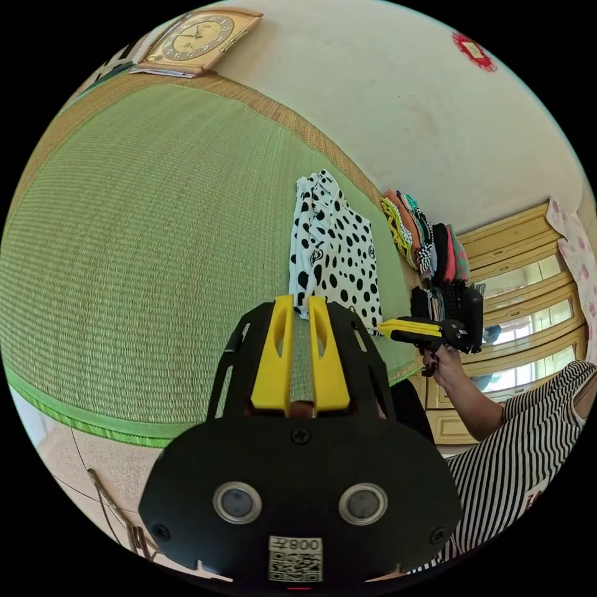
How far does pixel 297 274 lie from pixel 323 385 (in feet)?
0.648

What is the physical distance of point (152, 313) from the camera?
0.441 feet

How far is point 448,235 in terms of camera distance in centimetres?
79.9

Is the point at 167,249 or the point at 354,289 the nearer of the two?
the point at 167,249

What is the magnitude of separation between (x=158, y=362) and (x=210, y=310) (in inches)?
3.10

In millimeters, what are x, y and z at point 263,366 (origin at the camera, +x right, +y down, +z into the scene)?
(-17, 28, 75)

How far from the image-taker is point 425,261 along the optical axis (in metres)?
0.715

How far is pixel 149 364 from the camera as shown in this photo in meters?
0.121

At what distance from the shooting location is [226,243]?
208mm

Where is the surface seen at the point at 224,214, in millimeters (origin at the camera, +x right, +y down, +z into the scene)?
(-108, -127, 215)

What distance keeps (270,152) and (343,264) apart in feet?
0.987

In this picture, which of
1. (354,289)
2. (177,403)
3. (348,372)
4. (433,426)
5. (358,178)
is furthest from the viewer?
(433,426)

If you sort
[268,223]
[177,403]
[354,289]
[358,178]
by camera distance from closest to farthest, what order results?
[177,403]
[268,223]
[354,289]
[358,178]

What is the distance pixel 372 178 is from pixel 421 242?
42.0cm

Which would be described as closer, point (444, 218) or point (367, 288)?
point (367, 288)

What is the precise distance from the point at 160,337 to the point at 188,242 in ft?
0.370

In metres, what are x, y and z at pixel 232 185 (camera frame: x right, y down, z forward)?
(-0.110, -0.191, 0.231)

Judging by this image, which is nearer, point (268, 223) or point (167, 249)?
point (167, 249)

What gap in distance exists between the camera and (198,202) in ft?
0.621

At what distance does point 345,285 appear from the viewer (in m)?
0.326

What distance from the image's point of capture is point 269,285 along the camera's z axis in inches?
9.32

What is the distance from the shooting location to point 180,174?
174 millimetres

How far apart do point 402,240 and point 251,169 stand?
2.228 feet
